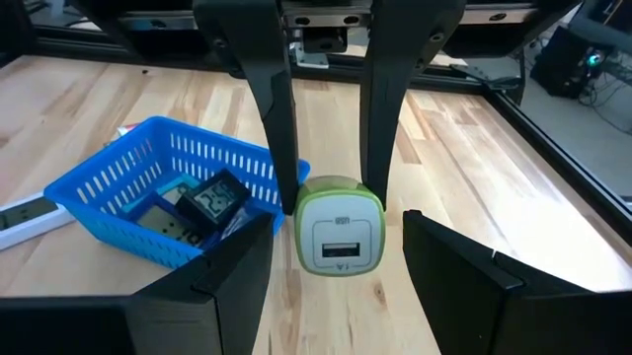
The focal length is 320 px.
The sideways correction needed to align the end effector with the green-and-white USB charger block is 3 millimeters to the left.
